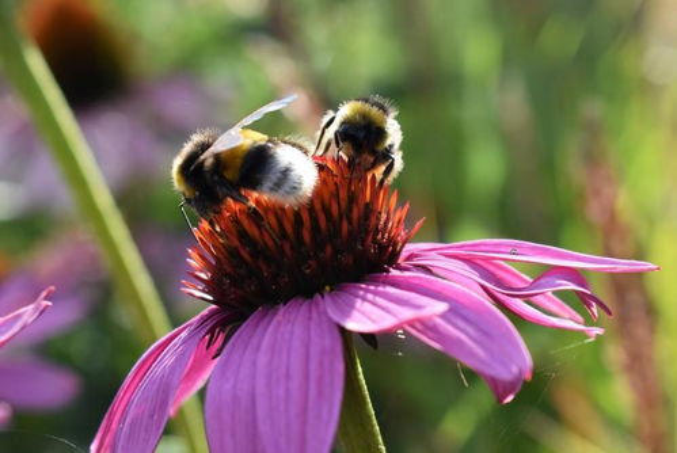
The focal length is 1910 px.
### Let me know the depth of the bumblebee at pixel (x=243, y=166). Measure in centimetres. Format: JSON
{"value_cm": 22.9}

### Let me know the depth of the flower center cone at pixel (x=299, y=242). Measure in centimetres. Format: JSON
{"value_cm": 23.4}

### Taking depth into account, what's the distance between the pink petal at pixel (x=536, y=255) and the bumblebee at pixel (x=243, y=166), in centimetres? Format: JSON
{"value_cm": 3.7}

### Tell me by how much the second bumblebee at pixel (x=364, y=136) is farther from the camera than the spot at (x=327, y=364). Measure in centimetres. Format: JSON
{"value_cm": 4.7}

